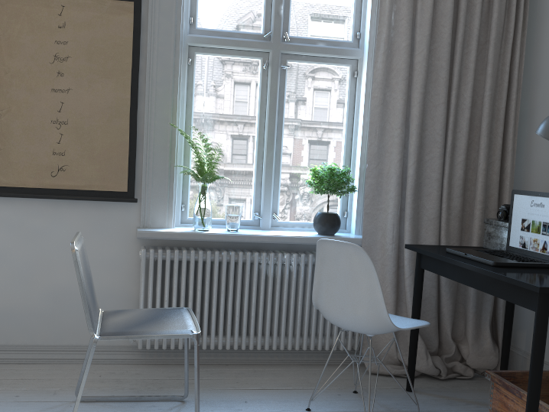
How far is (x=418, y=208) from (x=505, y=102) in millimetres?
745

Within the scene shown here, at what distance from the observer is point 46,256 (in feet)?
11.7

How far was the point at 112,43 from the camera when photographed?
3.52 metres

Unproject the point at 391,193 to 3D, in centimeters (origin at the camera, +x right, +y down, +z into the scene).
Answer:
(63, -7, 368)

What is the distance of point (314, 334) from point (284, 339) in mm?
169

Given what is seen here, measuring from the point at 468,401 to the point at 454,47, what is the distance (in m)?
1.87

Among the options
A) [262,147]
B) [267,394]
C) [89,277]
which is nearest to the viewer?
[89,277]

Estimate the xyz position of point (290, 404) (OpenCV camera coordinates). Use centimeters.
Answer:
(7, 94, 319)

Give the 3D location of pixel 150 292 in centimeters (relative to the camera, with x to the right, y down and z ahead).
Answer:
(-66, 46, 355)

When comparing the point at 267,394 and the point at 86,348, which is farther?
the point at 86,348

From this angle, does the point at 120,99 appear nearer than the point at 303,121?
Yes

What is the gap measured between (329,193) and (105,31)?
57.1 inches

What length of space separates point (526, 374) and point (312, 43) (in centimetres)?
208

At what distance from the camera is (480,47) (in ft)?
12.5

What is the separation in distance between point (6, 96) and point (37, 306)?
1111 millimetres

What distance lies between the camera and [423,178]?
3.74 meters

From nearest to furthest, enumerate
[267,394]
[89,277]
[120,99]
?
[89,277], [267,394], [120,99]

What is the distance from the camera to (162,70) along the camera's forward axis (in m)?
3.61

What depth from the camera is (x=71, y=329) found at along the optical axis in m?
3.62

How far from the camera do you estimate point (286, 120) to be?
3916mm

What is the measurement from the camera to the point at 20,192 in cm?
348

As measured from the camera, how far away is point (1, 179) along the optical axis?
3.46 metres

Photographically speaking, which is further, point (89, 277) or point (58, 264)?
point (58, 264)
